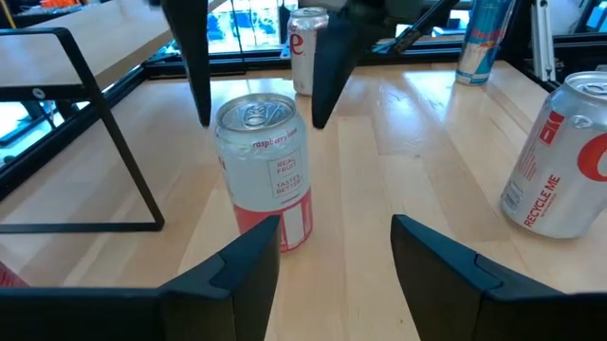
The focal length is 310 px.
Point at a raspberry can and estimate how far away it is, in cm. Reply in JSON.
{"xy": [264, 170], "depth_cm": 19.9}
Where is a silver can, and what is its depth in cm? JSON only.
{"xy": [561, 155], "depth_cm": 21.3}
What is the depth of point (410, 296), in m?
0.090
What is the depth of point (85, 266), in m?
0.262
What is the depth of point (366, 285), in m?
0.234
